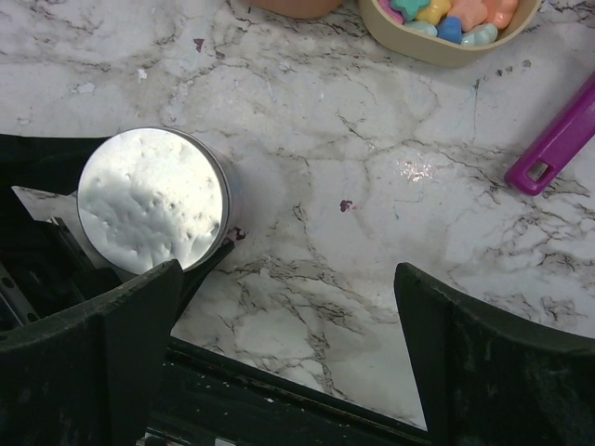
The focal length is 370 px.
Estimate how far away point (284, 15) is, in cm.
24.0
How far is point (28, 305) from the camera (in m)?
0.172
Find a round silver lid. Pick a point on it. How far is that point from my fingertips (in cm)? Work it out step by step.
Where the fingertips would meet: at (286, 273), depth ≈ 14.9 cm
Round silver lid: at (152, 202), depth ≈ 19.8 cm
Forward = object depth − fingertip depth = 19.8 − 14.9 = 4.9 cm
Right of the fingertips ≈ -7.5 cm
Down from the fingertips ≈ -3.2 cm
Distance = √(forward² + right² + down²) = √(4.9² + (-7.5)² + (-3.2)²) = 9.5 cm
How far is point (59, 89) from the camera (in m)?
0.260
